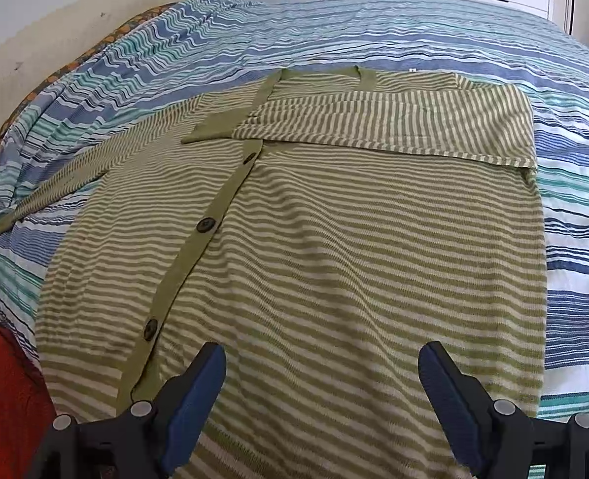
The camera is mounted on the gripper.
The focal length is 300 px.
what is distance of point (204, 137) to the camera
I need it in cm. 34.8 cm
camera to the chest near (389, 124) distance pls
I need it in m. 0.274 m
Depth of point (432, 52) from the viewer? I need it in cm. 40.2 cm
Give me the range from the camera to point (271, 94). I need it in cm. 40.0 cm
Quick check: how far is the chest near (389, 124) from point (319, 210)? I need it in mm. 142 mm
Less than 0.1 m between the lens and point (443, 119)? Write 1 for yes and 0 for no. 0
